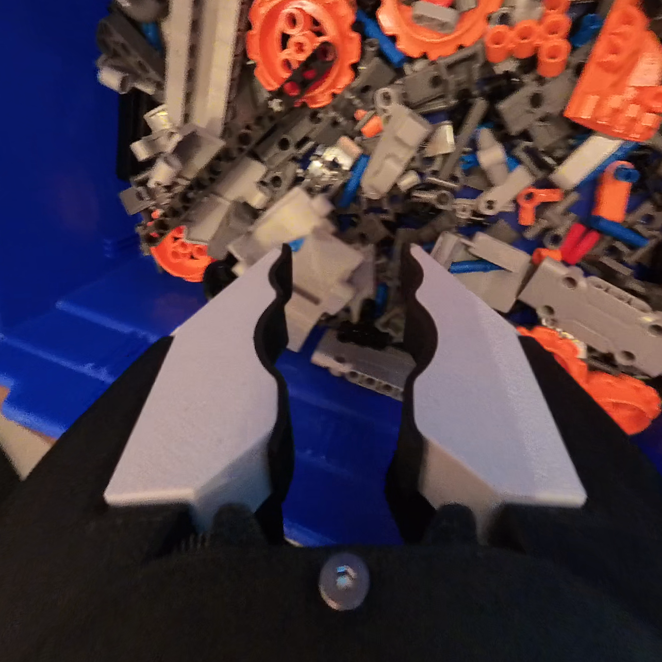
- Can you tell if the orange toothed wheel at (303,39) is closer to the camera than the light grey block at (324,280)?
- yep
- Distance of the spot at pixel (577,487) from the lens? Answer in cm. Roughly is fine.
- Approximately 6cm.
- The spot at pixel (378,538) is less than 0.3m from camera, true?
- yep
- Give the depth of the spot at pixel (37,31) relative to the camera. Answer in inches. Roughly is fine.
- 5in.
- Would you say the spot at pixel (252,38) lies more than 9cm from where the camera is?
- yep
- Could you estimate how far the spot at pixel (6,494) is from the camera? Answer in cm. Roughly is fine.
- About 32cm.
